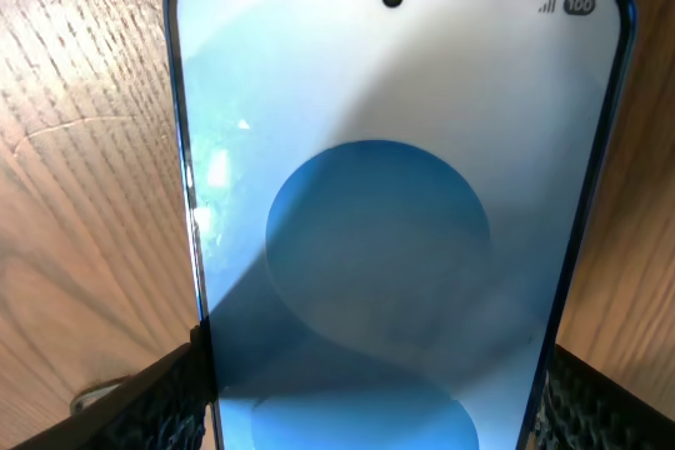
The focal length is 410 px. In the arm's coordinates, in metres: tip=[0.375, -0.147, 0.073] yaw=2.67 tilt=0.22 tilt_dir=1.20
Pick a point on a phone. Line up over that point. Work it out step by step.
Phone: pixel (383, 188)
Where the gripper would land: (369, 369)
Offset right in the image ≈ 0.003 m
Offset up in the image ≈ 0.045 m
Image right, in the arm's axes = (cos(yaw), sin(yaw)) = (cos(2.67), sin(2.67)) = (-0.891, 0.454)
Image up, in the arm's axes = (-sin(yaw), cos(yaw)) = (-0.454, -0.891)
Move = offset right · image right + offset up · image up = 0.003 · (-0.891, 0.454) + 0.045 · (-0.454, -0.891) = (-0.023, -0.039) m
New position = tip + move = (0.375, -0.147) + (-0.023, -0.039) = (0.352, -0.186) m
Length of the move = √((-0.023)² + (-0.039)²) = 0.045 m
Lined up before the move (within 0.02 m)? 0.045 ≥ 0.02, so no
